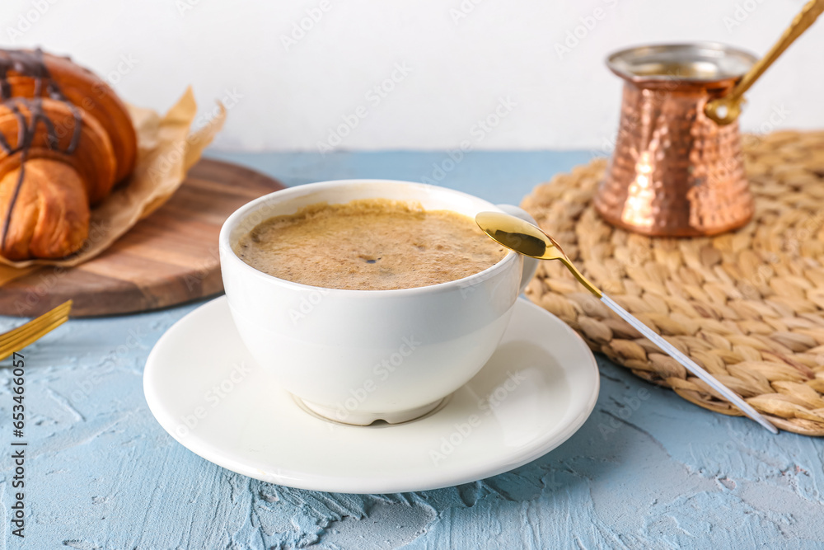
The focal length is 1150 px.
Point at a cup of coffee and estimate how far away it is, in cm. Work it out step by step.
Pixel: (368, 293)
Edges: (222, 276), (512, 306)
Apparent size = sqrt((512 - 222)^2 + (306 - 276)^2) = 292 px
Actual size ≈ 9.9 cm
Distance = focal length * actual size / apparent size = 1150 * 9.9 / 292 = 39.0 cm
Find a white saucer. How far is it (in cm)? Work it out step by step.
Pixel: (371, 455)
Edges: (150, 406), (592, 409)
Apparent size = sqrt((592 - 150)^2 + (409 - 406)^2) = 442 px
Actual size ≈ 15.2 cm
Distance = focal length * actual size / apparent size = 1150 * 15.2 / 442 = 39.5 cm
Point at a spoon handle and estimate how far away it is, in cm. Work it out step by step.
Pixel: (688, 364)
Edges: (601, 296), (777, 431)
Apparent size = sqrt((777 - 601)^2 + (431 - 296)^2) = 222 px
Actual size ≈ 8.0 cm
Distance = focal length * actual size / apparent size = 1150 * 8.0 / 222 = 41.4 cm
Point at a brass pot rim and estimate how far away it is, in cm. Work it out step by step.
Pixel: (681, 58)
Edges: (606, 62), (757, 58)
Apparent size = sqrt((757 - 606)^2 + (62 - 58)^2) = 151 px
Actual size ≈ 7.4 cm
Distance = focal length * actual size / apparent size = 1150 * 7.4 / 151 = 56.4 cm
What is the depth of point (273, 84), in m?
0.749
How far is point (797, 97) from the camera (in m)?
0.762
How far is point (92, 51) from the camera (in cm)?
72.3
